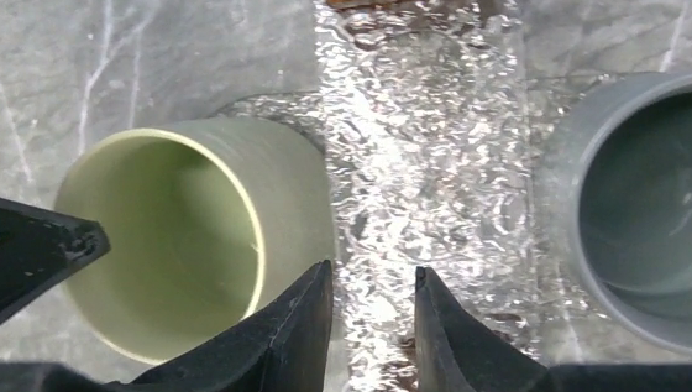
If you stretched a string from the point at 221,52 straight to the crinkly strip seen at 419,163, how long would it be? Round it. Reply in plain English. The actual distance between the point at 221,52 and the crinkly strip seen at 419,163 is close to 14 cm.
How much distance separates the camera from the crinkly strip seen at 419,163? Round it. Reply in plain English. The crinkly strip seen at 419,163 sits 20 cm from the camera.
Tell me how far it is between the point at 146,136 and the point at 43,280. Round it. Reply in plain English. The straight-line distance between the point at 146,136 and the point at 43,280 is 6 cm.
